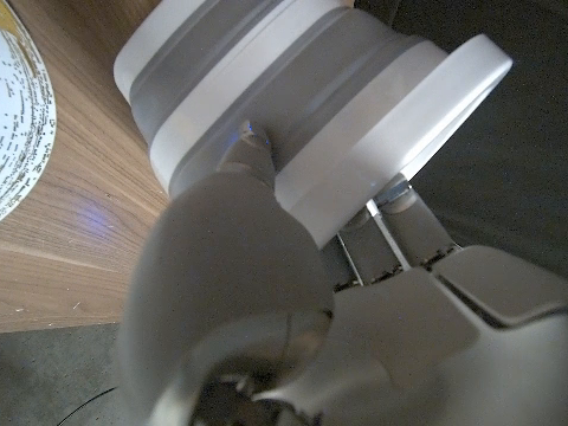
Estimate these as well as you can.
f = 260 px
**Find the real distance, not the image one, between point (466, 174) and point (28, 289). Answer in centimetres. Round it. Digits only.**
82

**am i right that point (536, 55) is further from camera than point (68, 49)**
Yes

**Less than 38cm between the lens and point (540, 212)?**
No

